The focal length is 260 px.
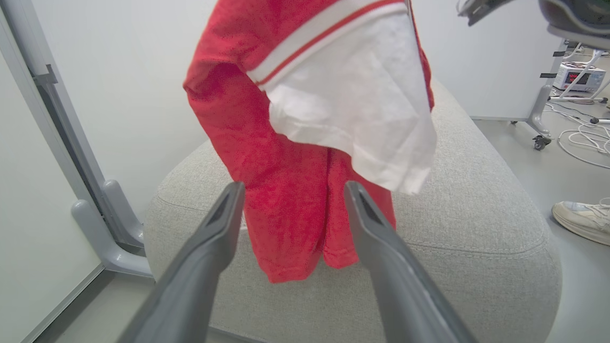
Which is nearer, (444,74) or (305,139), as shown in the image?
(305,139)

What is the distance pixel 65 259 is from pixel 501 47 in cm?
162.0

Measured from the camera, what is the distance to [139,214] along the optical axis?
681 mm

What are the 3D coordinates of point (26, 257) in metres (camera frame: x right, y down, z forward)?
(-0.499, 0.155, 0.434)

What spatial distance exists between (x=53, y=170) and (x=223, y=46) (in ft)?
1.83

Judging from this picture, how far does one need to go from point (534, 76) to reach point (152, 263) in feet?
5.08

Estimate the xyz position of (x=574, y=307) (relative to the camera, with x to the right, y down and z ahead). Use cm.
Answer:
(56.5, 28.6, 51.6)

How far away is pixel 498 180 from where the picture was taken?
0.32m

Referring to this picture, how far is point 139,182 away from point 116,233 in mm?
137

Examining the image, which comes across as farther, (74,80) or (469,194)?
(74,80)

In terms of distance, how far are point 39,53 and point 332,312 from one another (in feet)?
2.10

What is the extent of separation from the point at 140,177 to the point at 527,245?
30.75 inches

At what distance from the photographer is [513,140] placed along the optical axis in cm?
121.0

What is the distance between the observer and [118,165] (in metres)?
0.61

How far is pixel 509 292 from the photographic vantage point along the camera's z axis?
247mm

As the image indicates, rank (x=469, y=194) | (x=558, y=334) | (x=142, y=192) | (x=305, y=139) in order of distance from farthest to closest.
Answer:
(x=142, y=192) > (x=558, y=334) > (x=469, y=194) > (x=305, y=139)

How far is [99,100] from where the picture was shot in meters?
0.54

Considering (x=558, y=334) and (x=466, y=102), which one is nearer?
(x=558, y=334)

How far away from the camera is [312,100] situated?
134mm

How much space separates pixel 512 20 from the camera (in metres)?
1.03

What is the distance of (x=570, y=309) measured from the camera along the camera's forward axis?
0.51 metres

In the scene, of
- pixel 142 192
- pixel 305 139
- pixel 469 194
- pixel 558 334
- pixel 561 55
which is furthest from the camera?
pixel 561 55

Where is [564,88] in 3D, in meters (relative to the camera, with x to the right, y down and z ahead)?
(1.975, -0.630, 1.902)
